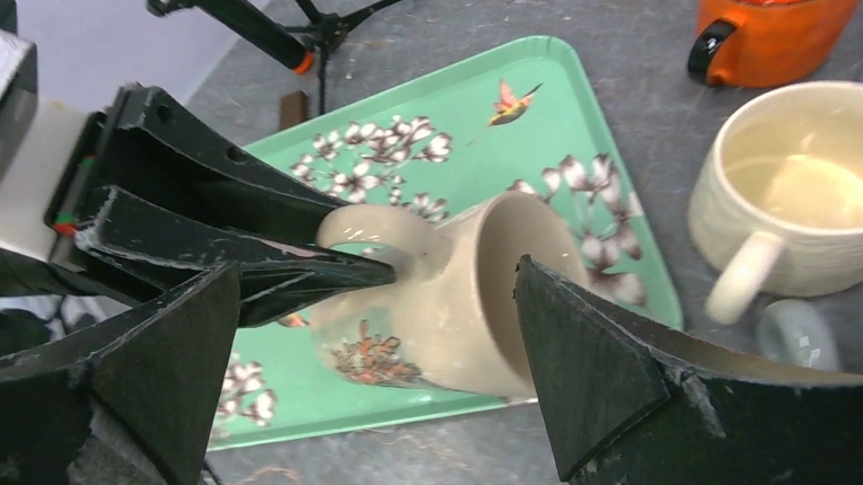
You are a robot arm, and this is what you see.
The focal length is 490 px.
Prompt: Assuming grippers parked at each side edge of the image and the closer one picks things up, will the right gripper pick up the mug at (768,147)?
A) no
B) yes
Response: B

Prompt: Which side should I shove the mug from, left or right, so it slides out of the frame across the closer side edge?
A) right
B) left
Response: B

